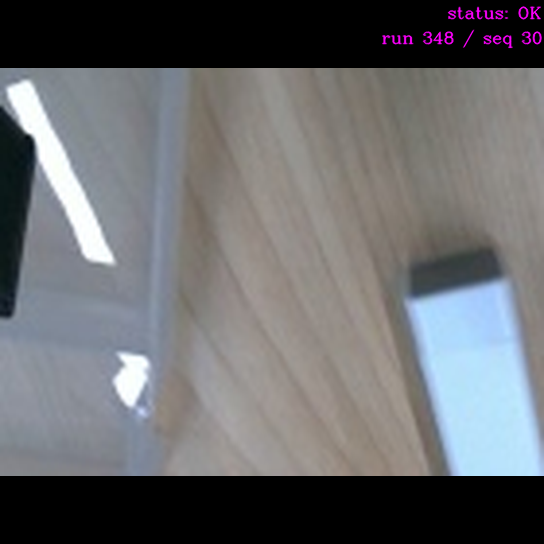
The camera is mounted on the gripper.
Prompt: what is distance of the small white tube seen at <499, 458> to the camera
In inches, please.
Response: approximately 6.2 inches

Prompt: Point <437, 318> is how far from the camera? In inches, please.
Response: approximately 5.9 inches

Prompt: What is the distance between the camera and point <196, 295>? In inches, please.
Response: approximately 6.9 inches

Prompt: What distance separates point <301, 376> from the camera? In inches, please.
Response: approximately 7.1 inches

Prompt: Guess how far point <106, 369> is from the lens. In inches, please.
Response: approximately 7.3 inches

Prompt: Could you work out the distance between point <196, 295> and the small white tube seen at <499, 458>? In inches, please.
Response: approximately 2.7 inches

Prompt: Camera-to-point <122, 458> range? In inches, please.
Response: approximately 7.7 inches

